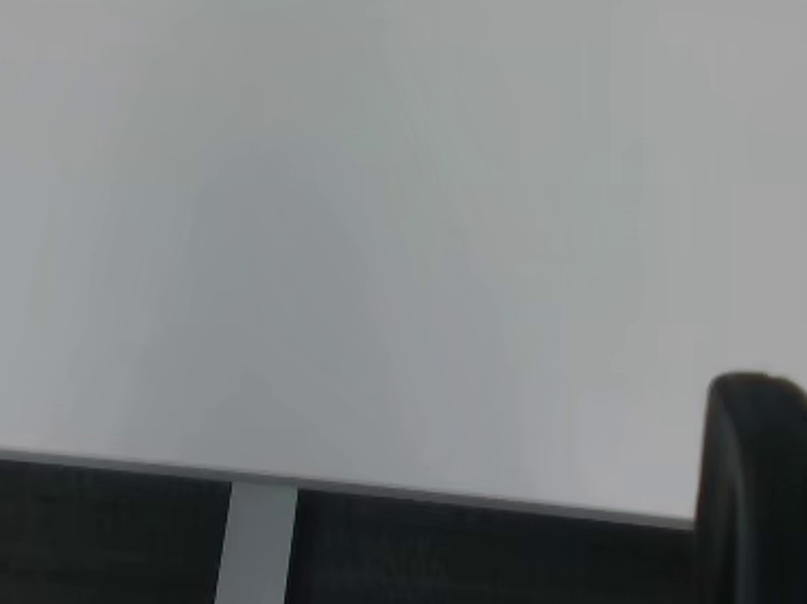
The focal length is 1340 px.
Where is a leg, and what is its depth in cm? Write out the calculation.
Position in the image: (250, 598)
Edges: (220, 574), (285, 583)
Apparent span = √((285 − 220)² + (583 − 574)²) = 66 px
Physical span ≈ 6.1 cm
Distance from the camera = focal length × physical span / apparent span = 1340 × 6.1 / 66 = 123.8 cm
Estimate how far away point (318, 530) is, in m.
1.287
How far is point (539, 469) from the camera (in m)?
0.468
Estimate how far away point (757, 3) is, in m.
0.548
